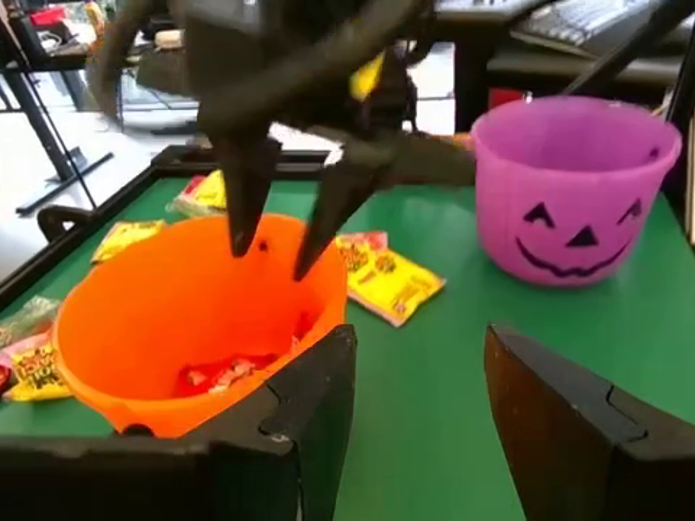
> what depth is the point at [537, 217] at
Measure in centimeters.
About 38 centimeters.
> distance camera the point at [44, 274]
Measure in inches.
About 22 inches.
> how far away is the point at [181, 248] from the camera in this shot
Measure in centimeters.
About 35 centimeters.
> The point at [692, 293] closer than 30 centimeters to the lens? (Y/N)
N.
